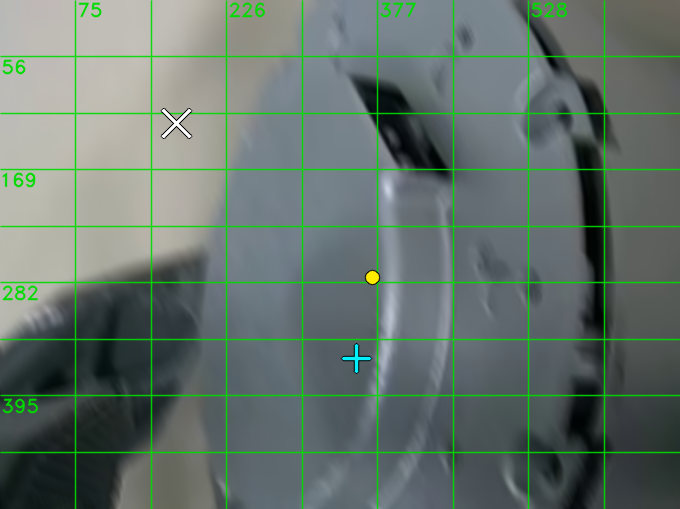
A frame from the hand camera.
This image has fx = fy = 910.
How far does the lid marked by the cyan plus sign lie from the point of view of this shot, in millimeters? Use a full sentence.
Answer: The z-distance from the camera to the lid marked by the cyan plus sign is 99mm.
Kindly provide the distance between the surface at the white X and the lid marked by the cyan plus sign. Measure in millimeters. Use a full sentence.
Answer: Going straight from the surface at the white X to the lid marked by the cyan plus sign covers 171mm.
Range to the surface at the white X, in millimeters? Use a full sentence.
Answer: The surface at the white X has a depth from the camera of 257mm.
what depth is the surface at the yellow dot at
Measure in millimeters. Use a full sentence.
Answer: From where the picture was taken, the surface at the yellow dot is about 98mm away.
